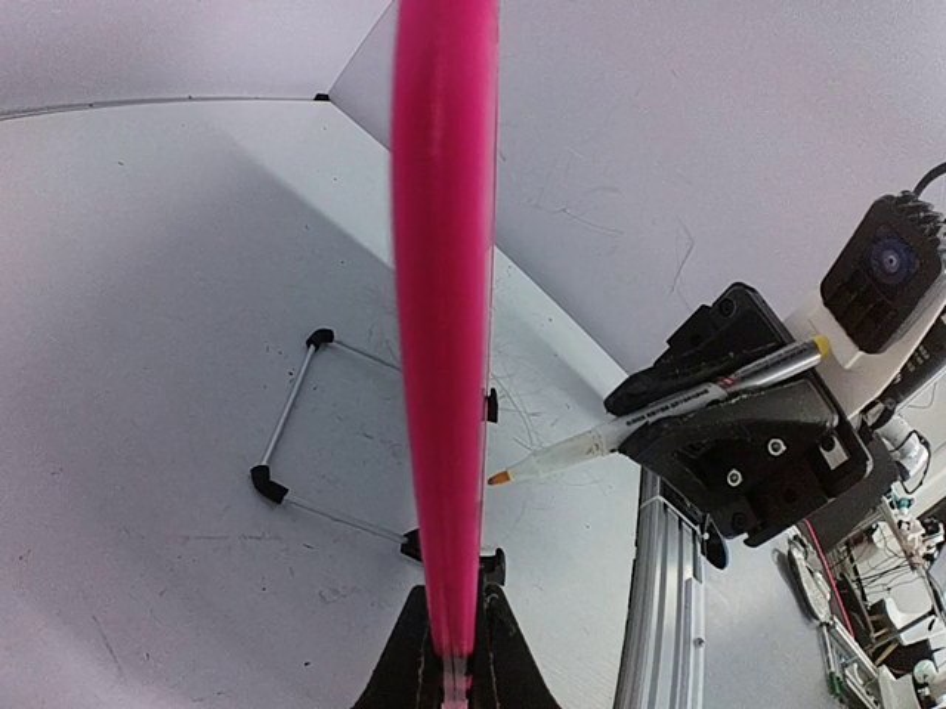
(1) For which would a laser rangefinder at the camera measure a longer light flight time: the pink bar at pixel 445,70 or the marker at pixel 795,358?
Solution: The marker
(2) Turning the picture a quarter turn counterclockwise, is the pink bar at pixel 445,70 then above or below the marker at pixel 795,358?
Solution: Below
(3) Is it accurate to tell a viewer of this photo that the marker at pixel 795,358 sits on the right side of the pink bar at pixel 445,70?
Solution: Yes
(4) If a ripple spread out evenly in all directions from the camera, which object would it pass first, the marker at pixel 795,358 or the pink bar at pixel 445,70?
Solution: The pink bar
